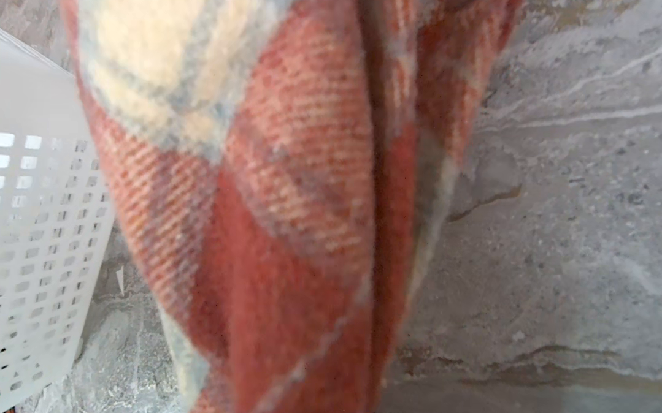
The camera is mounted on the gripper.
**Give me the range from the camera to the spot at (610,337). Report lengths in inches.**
about 5.3in

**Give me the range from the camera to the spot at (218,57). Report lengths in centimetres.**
about 6.4cm

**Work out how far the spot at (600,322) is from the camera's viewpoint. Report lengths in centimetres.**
about 13.5cm

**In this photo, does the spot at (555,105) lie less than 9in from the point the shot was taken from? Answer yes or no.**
yes

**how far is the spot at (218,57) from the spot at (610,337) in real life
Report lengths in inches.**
about 5.5in

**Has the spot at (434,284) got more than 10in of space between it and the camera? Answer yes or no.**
no

